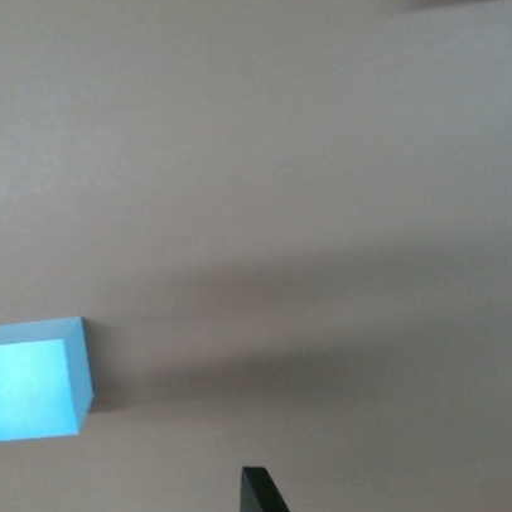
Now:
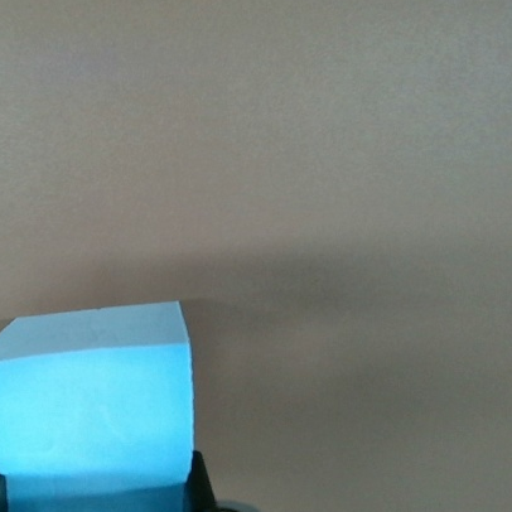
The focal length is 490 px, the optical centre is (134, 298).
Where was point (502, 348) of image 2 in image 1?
out of view
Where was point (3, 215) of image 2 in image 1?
[490, 198]
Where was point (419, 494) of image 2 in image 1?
out of view
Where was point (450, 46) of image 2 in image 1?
out of view
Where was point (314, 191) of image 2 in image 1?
out of view
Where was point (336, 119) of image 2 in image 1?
out of view
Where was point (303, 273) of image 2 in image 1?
out of view
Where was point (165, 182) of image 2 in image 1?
out of view
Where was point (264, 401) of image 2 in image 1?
out of view
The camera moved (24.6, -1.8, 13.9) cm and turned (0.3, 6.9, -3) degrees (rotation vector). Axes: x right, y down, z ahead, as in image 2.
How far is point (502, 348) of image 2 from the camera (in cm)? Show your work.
Same point in image 1: out of view, so can't triangulate
Estimated depth ≈ 21.9 cm
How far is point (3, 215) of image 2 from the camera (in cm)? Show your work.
Same point in image 1: (490, 198)
Lens distortion: too large to triangulate
Estimated depth ≈ 19.7 cm
